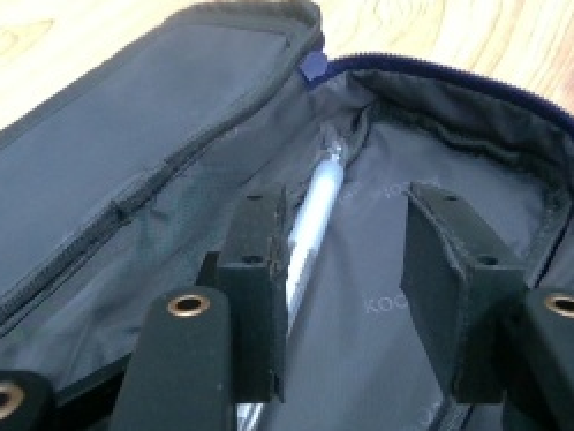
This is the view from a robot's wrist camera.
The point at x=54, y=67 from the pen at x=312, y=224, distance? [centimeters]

Roughly 16.1 cm

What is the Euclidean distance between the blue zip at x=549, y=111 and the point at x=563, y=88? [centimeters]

Roughly 10.1 cm

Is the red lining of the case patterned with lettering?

The lining has faint lettering, but it is dark grey, not red.

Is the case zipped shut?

No, the case is open.

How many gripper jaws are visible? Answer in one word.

Two

